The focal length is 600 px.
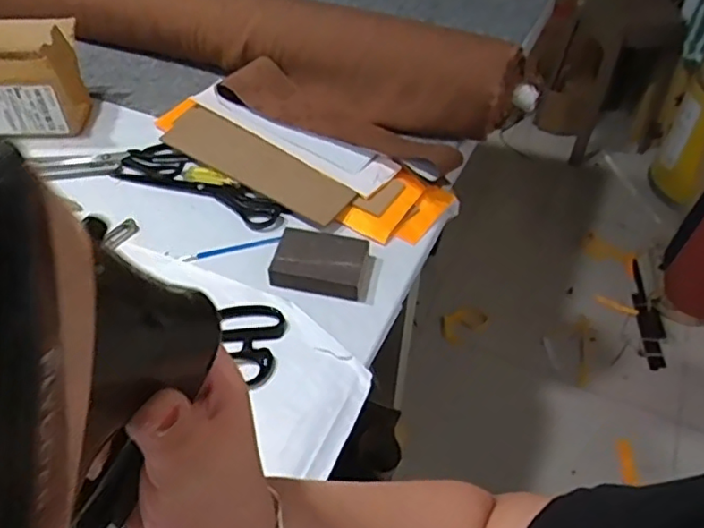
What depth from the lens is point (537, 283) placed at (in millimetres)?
1620

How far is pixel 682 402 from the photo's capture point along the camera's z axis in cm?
139.3

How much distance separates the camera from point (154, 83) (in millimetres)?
915

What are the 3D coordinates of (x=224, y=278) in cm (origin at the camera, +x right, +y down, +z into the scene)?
(-13.9, 1.6, 65.0)

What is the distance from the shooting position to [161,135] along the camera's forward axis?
819 mm

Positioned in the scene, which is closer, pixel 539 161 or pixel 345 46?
pixel 345 46

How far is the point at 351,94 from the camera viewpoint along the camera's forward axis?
818mm

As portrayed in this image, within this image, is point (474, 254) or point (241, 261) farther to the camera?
point (474, 254)

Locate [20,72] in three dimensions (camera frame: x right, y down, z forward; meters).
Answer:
(-0.420, -0.242, 0.746)

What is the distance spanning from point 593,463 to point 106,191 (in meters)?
1.172

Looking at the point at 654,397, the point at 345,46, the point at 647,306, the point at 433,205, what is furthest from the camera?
the point at 647,306

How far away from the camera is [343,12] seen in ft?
2.698

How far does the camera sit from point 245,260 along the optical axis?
66.0 centimetres

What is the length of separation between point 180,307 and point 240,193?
516mm

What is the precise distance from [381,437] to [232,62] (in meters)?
0.601

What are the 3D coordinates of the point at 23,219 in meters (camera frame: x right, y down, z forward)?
(-0.069, -0.009, 0.124)

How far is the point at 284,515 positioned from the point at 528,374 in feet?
4.036

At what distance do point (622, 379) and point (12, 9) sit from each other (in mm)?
1433

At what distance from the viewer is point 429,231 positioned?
0.718 metres

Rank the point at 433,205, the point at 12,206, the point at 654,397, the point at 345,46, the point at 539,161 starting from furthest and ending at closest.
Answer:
the point at 539,161 → the point at 654,397 → the point at 345,46 → the point at 433,205 → the point at 12,206

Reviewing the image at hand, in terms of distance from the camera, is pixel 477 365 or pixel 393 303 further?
pixel 477 365

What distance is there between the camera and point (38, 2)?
964 mm

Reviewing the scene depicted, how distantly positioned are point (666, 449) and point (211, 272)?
1140mm
